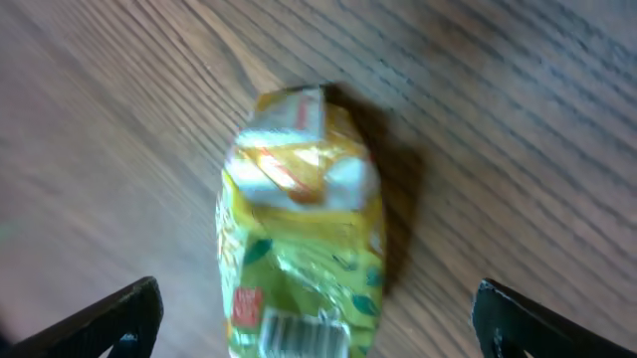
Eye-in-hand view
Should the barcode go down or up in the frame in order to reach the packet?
Up
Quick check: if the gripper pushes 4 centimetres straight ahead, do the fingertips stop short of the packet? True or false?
False
